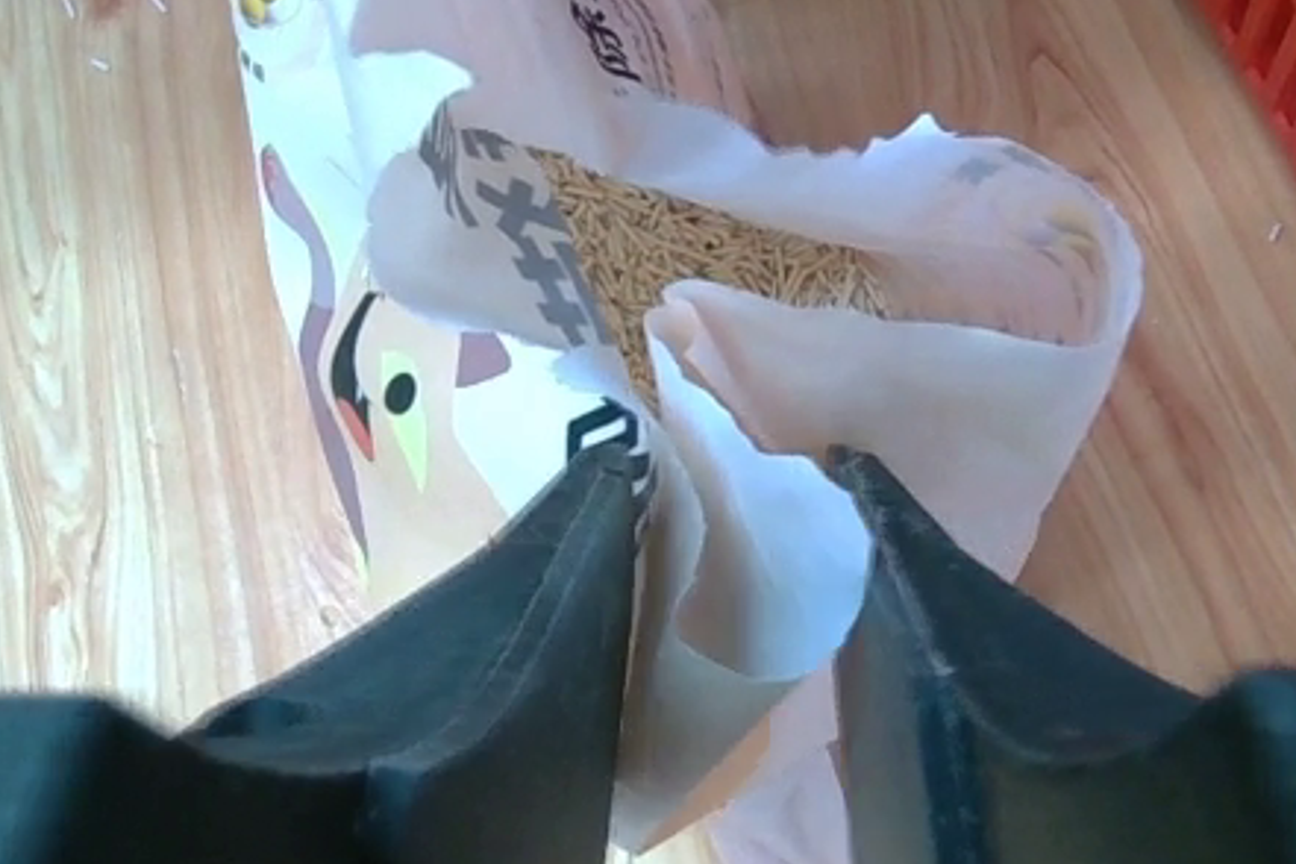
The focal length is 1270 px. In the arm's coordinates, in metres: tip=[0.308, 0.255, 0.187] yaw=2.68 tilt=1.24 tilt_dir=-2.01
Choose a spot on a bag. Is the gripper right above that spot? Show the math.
Bag: at (533, 201)
Spot straight below the gripper: (683, 486)
Offset right in the picture: about -0.015 m
Offset up in the picture: about 0.026 m
Picture right, in the arm's axes = (cos(yaw), sin(yaw)) = (cos(2.68), sin(2.68)) = (-0.895, 0.445)
Picture up, in the arm's axes = (-sin(yaw), cos(yaw)) = (-0.445, -0.895)
Move = offset right * picture right + offset up * picture up = -0.015 * (-0.895, 0.445) + 0.026 * (-0.445, -0.895) = (0.002, -0.030) m
New position = tip + move = (0.308, 0.255) + (0.002, -0.030) = (0.310, 0.225) m
Length of the move = sqrt(0.002^2 + (-0.030)^2) = 0.030 m
Lined up (within 0.02 m)? 0.030 >= 0.02, so no
